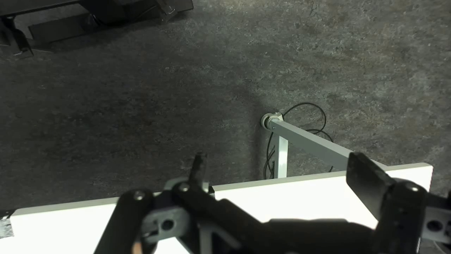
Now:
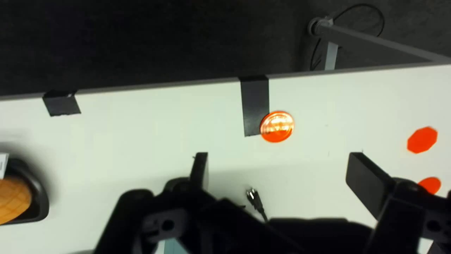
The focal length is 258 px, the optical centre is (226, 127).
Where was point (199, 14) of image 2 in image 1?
[162, 109]
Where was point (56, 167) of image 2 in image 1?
out of view
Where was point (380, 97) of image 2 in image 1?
[319, 202]
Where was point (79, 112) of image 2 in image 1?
[12, 235]
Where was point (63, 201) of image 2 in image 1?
out of view
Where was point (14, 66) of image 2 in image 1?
out of view
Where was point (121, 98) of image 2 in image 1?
[62, 217]
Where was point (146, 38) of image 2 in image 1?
[107, 131]
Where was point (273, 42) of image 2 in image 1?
[231, 134]
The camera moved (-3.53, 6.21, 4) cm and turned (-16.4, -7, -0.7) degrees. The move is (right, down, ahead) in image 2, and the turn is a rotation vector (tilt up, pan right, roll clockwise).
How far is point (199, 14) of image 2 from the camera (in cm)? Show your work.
Same point in image 1: (162, 109)
Lens distortion: small
Corrected for the turn = (162, 109) rotated by (16.4, 7, 0.7) degrees = (193, 32)
Parallax in y = 32 - 14 = 18 px
Pixels from centre = 32 - 127 = -95 px
Depth = (focal length * move down - pixels from centre * move ahead) / parallax = (258 * 6.21 - (-95) * 4) / 18 = (1602.18 - (-380)) / 18 = 1982.18 / 18 = 110.1 cm
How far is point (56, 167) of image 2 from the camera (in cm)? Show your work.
Same point in image 1: out of view, so can't triangulate
Depth by eye ≈ 47.7 cm
